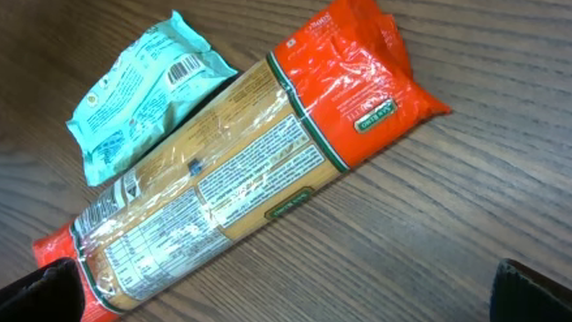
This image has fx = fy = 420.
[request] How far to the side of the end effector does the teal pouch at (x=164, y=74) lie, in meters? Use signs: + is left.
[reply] 0.084
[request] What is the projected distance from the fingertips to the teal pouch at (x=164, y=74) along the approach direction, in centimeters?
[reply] 21.0
